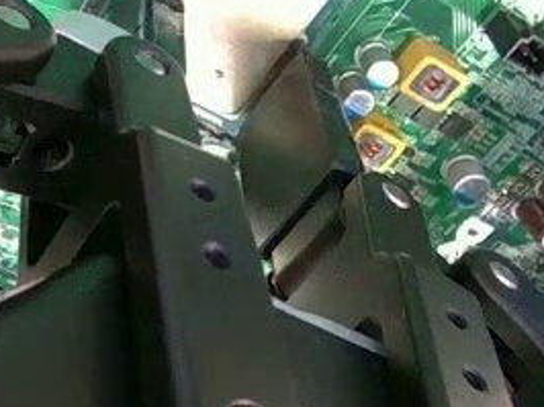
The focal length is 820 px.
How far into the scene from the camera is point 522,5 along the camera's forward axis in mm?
163

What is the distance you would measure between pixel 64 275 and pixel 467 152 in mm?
123

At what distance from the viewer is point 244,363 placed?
7.5cm

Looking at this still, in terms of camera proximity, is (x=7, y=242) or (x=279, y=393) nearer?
(x=279, y=393)

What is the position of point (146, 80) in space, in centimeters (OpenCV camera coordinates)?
(-1.7, -1.7, 10.8)

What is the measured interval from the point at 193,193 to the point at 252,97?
74mm

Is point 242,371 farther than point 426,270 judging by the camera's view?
No

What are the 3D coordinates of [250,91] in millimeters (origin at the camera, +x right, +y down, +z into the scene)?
(-5, -22, 162)

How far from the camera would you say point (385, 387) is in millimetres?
95

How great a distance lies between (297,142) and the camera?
14.3cm

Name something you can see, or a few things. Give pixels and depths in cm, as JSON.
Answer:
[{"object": "cpu", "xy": [236, 17], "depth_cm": 15.1}]

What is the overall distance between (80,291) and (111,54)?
44 mm

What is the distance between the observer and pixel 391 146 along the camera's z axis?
0.171 meters

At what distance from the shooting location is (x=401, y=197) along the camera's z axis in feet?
0.427

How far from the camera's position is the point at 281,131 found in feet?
0.492

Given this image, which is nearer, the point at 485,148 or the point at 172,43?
the point at 172,43

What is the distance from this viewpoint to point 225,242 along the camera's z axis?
8.8cm

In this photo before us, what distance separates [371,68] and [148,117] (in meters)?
0.070
